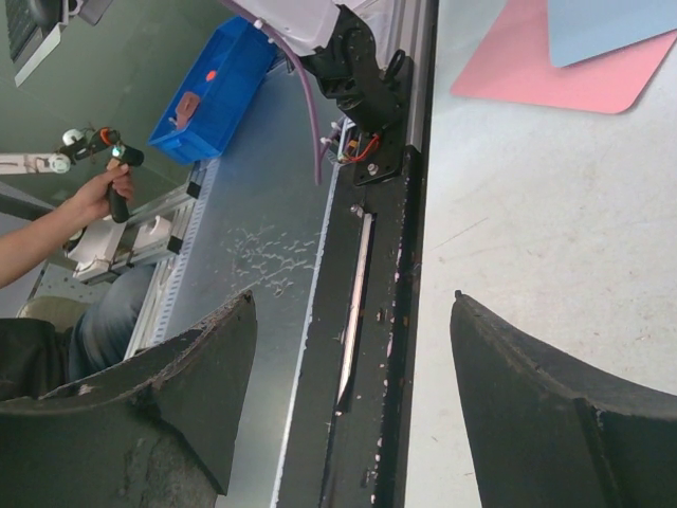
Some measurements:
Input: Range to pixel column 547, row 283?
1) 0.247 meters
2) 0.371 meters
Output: 2
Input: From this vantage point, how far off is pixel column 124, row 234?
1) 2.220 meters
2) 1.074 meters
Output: 2
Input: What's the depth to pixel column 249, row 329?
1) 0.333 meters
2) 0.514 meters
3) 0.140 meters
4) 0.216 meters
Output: 3
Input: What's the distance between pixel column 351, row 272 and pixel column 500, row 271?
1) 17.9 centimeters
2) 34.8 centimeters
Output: 1
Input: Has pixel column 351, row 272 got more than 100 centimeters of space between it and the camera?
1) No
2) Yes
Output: 1
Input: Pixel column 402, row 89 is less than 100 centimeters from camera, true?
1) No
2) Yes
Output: 2
